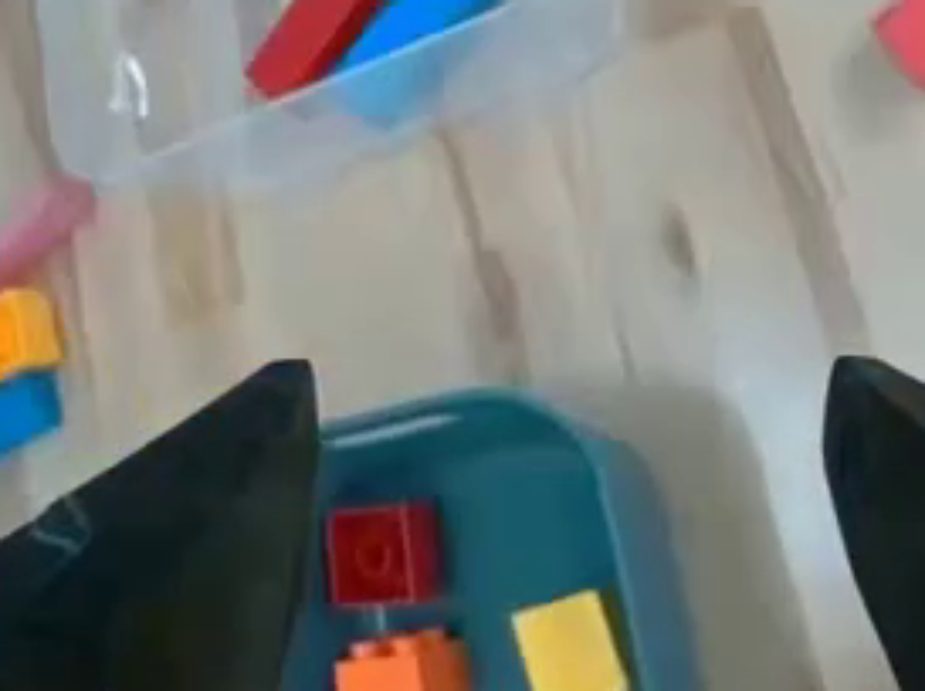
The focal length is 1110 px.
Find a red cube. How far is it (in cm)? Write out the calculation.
Location: (381, 536)
Edges: (382, 506), (382, 604)
Size in pixels = 604 - 506 = 98 px
Real size ≈ 3.3 cm
Distance = focal length · real size / size in pixels = 1110 · 3.3 / 98 = 37.4 cm
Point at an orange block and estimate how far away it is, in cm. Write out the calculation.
Location: (404, 672)
Edges: (335, 684), (470, 670)
Size in pixels = √((470 - 335)² + (684 - 670)²) = 136 px
Real size ≈ 4.4 cm
Distance = focal length · real size / size in pixels = 1110 · 4.4 / 136 = 35.9 cm
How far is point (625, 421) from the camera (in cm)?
36.0
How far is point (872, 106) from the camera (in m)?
0.338
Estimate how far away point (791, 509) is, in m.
0.333
